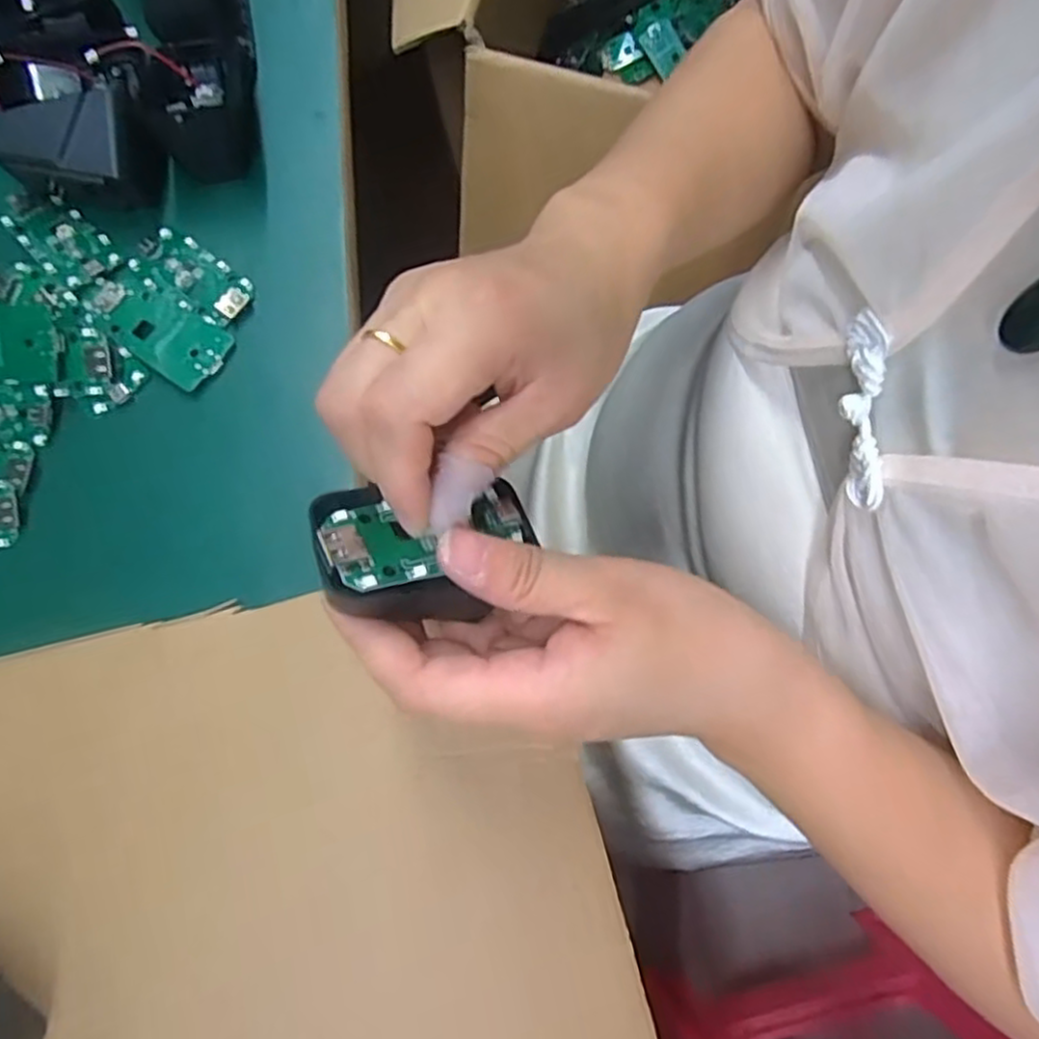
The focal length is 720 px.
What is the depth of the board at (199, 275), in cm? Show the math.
Edge pixels: (138, 244), (251, 306)
Real span ≈ 6.1 cm
Span in pixels = √((251 − 138)² + (306 − 244)²) = 129 px
Distance from the camera = focal length × real span ÷ span in pixels = 720 × 6.1 ÷ 129 = 34.0 cm
